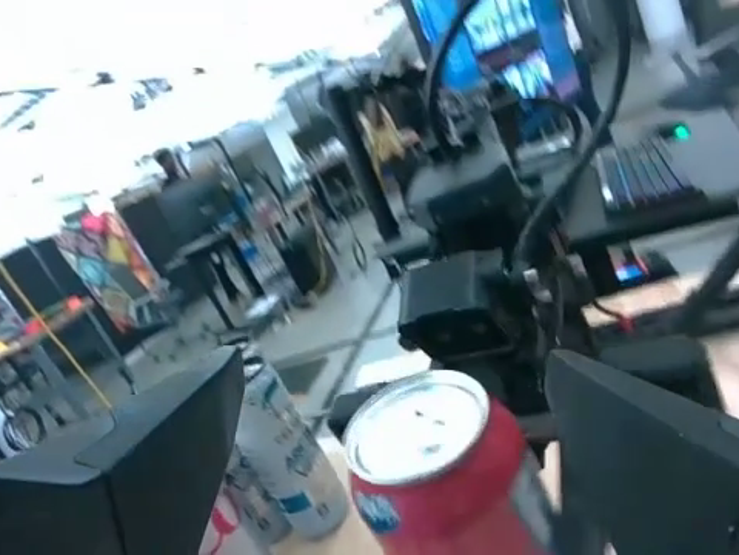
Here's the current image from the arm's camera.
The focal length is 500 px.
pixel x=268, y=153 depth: 5.03 meters
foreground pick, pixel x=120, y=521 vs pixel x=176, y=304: Pixel x=120, y=521
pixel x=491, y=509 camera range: 0.15 meters
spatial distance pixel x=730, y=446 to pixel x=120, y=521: 0.08 meters
